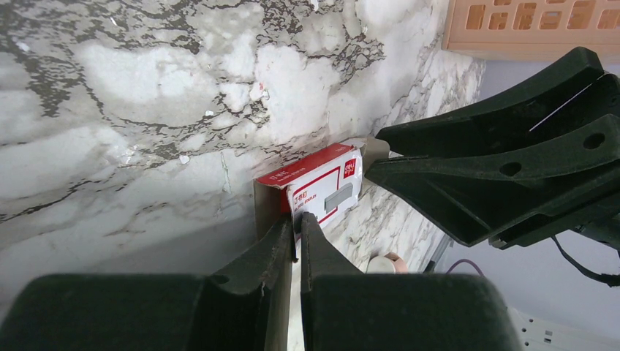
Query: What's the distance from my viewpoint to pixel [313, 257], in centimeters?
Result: 9.1
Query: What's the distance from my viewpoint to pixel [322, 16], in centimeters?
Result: 14.7
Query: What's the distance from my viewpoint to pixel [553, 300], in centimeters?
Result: 73.9
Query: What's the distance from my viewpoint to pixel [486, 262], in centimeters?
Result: 80.4
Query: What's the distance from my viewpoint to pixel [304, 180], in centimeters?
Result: 14.0
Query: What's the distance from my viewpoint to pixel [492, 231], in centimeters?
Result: 18.3
